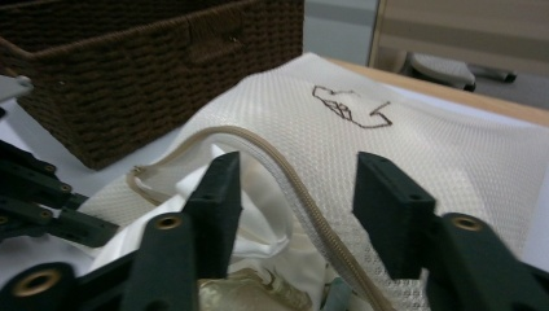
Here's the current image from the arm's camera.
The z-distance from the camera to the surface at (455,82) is 60.6 in.
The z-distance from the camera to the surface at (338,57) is 60.5 in.
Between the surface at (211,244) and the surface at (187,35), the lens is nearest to the surface at (211,244).
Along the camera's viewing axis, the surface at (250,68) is 15.9 in out.
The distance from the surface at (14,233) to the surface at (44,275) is 7.4 in.
